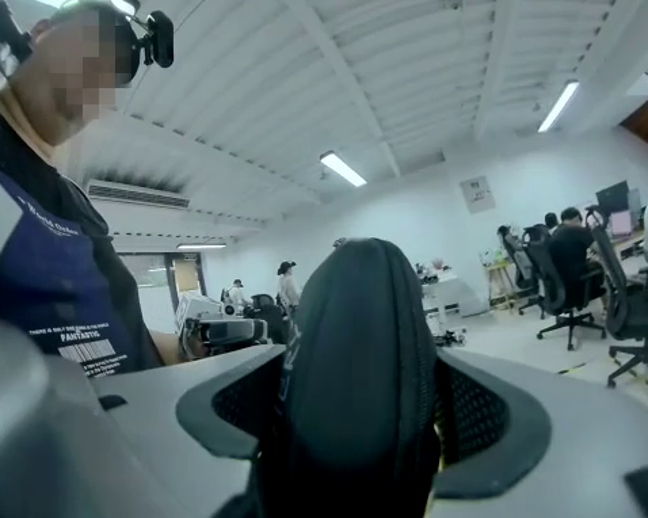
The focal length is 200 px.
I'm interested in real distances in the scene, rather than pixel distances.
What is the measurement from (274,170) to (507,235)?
355.3cm

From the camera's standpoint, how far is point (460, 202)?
2.937m

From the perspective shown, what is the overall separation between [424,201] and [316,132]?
2.246 metres

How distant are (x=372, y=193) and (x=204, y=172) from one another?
2.997 m

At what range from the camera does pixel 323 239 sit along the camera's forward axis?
4.558 meters

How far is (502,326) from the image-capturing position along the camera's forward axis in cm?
197.5

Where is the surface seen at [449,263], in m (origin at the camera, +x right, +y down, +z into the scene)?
(2.153, 0.095, 3.133)

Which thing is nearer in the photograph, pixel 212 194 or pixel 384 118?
pixel 384 118

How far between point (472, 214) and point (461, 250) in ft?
2.080

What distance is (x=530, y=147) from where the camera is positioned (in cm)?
213.3

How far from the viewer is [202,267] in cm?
573.8

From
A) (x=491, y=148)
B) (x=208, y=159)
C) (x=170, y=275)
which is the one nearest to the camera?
(x=208, y=159)

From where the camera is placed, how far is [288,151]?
105.10 inches

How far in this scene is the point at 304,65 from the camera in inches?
54.31

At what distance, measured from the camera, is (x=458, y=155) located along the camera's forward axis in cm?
287.3

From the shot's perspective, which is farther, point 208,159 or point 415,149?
point 415,149

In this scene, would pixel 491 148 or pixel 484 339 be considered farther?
pixel 491 148

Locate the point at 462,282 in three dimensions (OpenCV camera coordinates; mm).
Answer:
(2350, 427, 3002)

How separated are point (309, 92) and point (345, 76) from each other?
0.495 meters

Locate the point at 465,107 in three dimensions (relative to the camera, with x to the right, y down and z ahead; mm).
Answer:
(1881, -2098, 1993)

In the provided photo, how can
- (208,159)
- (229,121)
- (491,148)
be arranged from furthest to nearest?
(491,148), (208,159), (229,121)

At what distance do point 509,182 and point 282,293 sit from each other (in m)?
4.130

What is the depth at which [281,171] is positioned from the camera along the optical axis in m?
3.177
